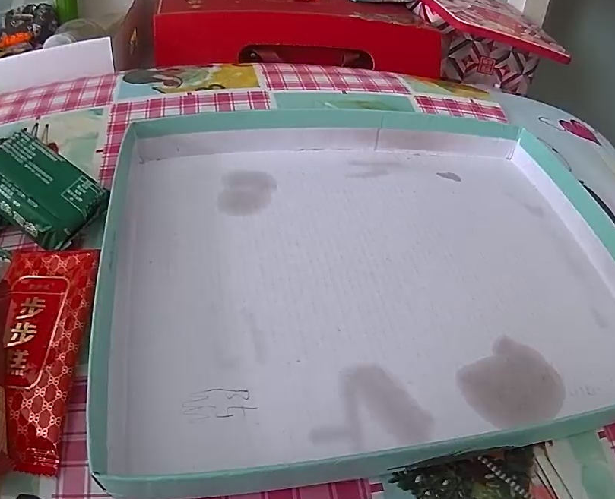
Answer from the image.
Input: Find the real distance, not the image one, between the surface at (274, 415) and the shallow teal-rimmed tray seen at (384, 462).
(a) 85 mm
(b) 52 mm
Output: b
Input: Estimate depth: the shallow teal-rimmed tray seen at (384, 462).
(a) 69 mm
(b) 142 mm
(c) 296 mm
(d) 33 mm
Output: b
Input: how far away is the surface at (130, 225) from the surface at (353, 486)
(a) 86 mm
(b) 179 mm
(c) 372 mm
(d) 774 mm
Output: b
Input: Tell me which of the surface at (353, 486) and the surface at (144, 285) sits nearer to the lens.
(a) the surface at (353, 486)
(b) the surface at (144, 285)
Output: a
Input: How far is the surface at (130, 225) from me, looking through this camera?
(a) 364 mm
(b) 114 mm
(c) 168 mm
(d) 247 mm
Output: d
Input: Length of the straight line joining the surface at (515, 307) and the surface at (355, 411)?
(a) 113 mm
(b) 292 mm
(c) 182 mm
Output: a
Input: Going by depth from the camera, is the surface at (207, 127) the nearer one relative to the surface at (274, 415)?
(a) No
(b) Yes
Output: a
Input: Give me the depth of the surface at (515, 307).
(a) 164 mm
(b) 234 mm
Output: b
